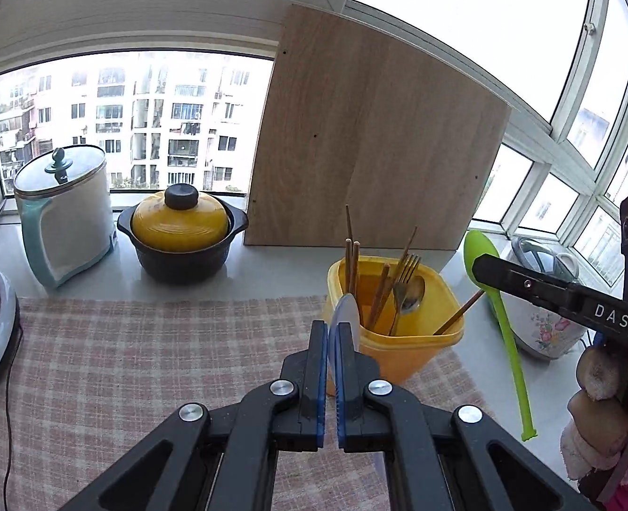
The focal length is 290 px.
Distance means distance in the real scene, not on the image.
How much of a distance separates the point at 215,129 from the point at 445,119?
449mm

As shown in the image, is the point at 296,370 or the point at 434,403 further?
the point at 434,403

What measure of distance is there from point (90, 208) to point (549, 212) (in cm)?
167.2

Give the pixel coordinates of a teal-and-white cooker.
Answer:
[64, 223]

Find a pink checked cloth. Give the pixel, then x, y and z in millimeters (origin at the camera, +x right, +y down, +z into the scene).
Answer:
[139, 364], at (-207, 128, 280)

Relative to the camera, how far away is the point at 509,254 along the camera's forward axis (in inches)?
19.64

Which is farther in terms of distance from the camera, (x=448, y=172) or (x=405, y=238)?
(x=405, y=238)

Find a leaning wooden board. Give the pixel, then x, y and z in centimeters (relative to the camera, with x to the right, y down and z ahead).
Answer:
(375, 147), at (10.7, -19.0, 48.2)

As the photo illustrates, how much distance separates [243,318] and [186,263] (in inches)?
4.19

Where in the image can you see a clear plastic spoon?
(344, 313)

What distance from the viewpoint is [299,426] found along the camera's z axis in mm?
68

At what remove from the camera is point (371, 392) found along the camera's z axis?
7.5 cm

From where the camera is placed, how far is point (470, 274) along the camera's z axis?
0.17 m

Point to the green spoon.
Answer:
[502, 317]

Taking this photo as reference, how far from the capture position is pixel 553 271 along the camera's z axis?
0.48 meters

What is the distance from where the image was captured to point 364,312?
361 mm

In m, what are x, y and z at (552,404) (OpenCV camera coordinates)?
(0.461, 0.292, 0.364)

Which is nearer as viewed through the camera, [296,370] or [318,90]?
[296,370]

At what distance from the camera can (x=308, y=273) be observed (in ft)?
1.62

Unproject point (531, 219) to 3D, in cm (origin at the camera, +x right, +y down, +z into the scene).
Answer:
(98.9, -16.9, 105.0)

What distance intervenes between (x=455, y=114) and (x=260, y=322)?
1.729 feet

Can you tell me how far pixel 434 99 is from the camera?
45.5 centimetres

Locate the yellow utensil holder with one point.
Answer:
[403,355]
